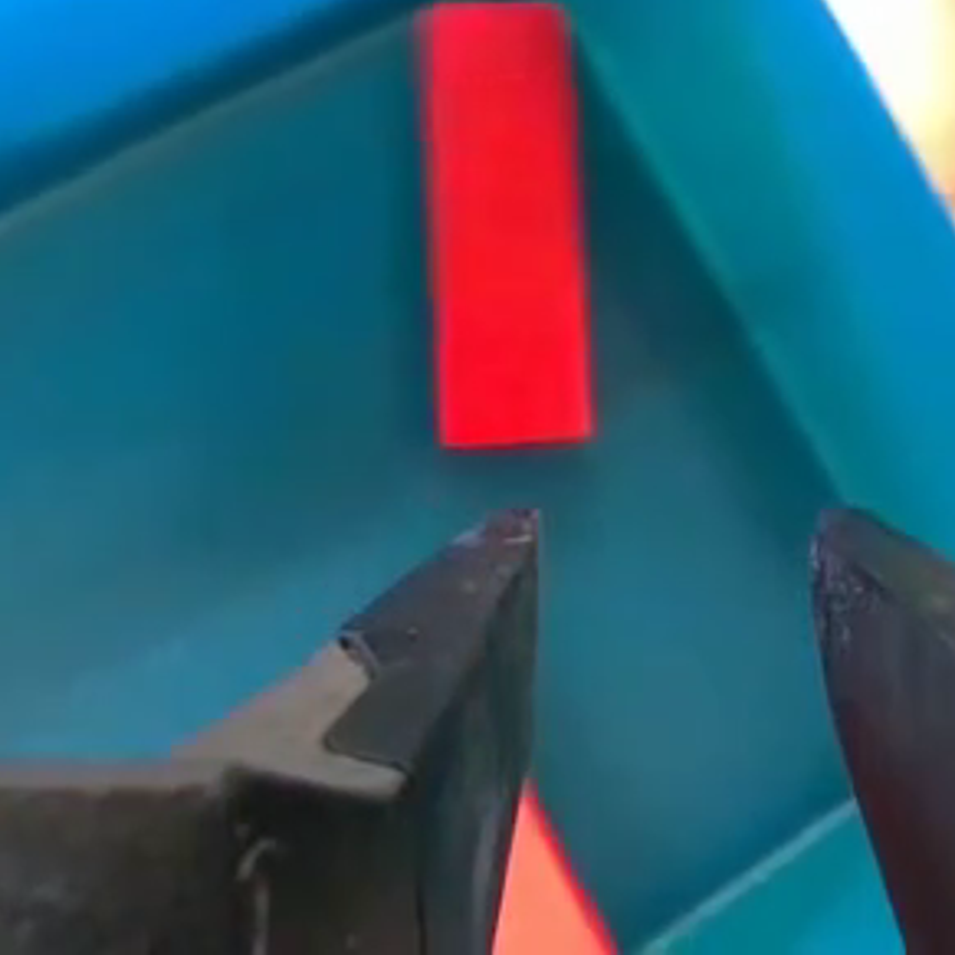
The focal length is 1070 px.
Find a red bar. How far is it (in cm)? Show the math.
Position in the image: (510, 218)
Endpoints: (492, 0), (518, 448)
Apparent size = sqrt((518 - 492)^2 + (448 - 0)^2) = 449 px
Physical size: about 7.6 cm
Depth = focal length * physical size / apparent size = 1070 * 7.6 / 449 = 18.1 cm
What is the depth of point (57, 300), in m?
0.18
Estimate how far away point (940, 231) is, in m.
0.14
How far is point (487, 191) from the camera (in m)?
0.18
